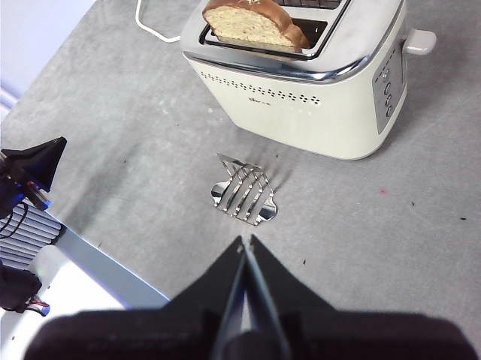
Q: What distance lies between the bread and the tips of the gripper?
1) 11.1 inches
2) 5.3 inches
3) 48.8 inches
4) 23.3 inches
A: 1
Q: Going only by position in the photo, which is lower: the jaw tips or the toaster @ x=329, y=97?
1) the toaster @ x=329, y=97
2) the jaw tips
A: 2
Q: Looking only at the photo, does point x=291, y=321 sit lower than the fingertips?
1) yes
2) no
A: 1
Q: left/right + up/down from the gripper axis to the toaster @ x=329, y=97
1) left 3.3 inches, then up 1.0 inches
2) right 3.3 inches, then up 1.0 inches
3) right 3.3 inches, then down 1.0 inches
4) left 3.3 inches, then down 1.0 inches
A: 2
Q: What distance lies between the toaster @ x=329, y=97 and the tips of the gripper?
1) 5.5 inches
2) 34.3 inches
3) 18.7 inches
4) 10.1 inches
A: 4
